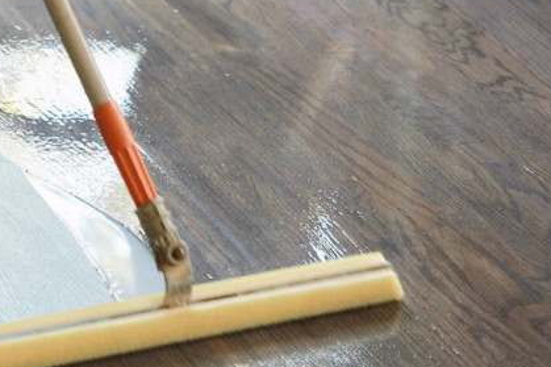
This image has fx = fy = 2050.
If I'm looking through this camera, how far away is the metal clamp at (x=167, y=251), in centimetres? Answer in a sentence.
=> The metal clamp at (x=167, y=251) has a depth from the camera of 194.9 centimetres.
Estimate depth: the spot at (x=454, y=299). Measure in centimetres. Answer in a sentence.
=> The distance from the camera to the spot at (x=454, y=299) is 208.8 centimetres.
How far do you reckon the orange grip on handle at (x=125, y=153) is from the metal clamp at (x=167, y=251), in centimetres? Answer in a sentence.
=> A straight line from the orange grip on handle at (x=125, y=153) to the metal clamp at (x=167, y=251) would be 10.6 centimetres long.
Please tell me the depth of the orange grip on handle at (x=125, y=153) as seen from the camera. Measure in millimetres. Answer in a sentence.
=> The camera sees the orange grip on handle at (x=125, y=153) at a depth of 1977 millimetres.
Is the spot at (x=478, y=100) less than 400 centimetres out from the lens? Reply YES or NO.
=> YES
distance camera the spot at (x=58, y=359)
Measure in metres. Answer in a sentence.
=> Seen from the camera, the spot at (x=58, y=359) lies at a depth of 1.947 metres.
